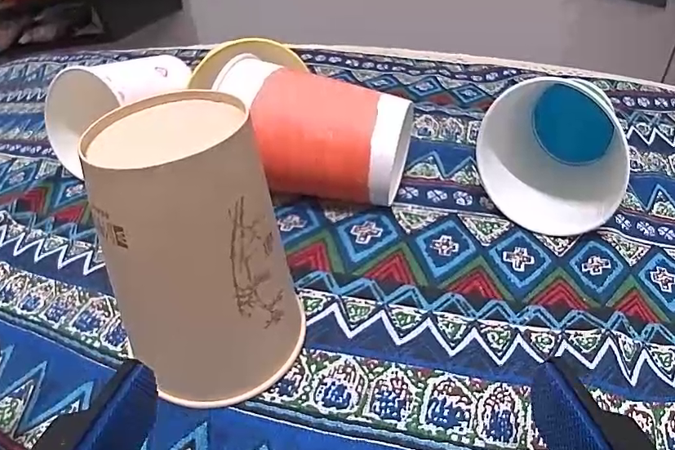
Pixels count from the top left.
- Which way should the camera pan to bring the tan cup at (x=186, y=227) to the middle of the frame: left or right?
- left
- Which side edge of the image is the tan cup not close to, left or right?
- right
